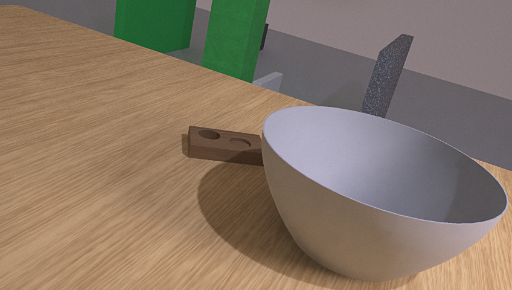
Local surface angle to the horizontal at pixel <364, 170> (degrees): 59
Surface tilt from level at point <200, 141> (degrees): 0
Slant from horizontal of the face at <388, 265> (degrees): 60
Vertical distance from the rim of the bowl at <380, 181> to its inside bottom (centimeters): 8.4
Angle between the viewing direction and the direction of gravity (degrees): 66
